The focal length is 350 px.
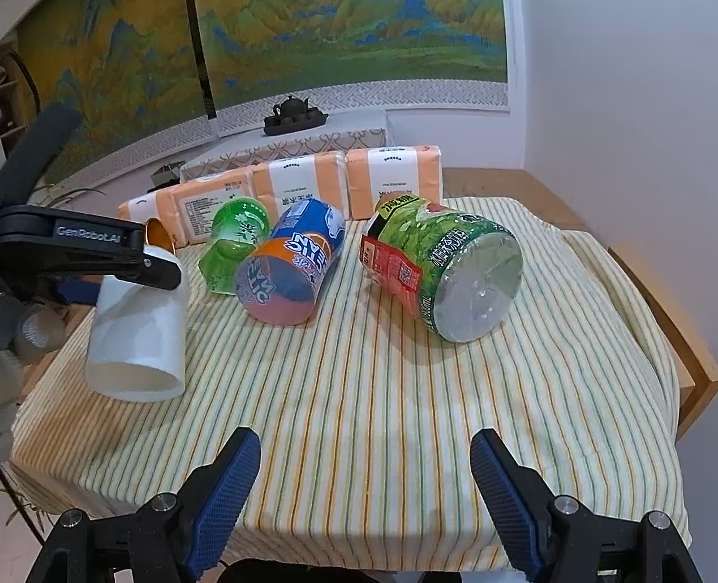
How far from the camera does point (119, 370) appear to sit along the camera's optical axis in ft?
0.585

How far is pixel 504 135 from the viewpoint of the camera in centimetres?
156.2

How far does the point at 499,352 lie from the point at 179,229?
1.386 feet

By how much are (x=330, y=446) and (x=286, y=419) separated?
3.5cm

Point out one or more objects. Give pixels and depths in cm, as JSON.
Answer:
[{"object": "green bottle", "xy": [443, 267], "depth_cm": 19.2}]

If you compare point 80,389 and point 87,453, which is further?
point 80,389

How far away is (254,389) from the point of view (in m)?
0.223

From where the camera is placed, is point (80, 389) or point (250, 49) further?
point (250, 49)

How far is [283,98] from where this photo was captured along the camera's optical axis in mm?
1525

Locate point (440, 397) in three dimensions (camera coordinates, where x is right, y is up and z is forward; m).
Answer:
(0.050, -0.064, 0.202)

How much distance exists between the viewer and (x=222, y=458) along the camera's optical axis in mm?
86

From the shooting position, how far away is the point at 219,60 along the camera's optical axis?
1386 millimetres

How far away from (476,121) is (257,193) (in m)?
1.527

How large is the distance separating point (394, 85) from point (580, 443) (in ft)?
5.618

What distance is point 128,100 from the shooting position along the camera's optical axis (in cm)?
144.4

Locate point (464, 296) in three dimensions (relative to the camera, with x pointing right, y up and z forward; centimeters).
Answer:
(6.5, -0.2, 20.9)

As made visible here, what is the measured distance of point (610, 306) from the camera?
26.1 centimetres

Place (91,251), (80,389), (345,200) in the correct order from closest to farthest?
(91,251)
(80,389)
(345,200)
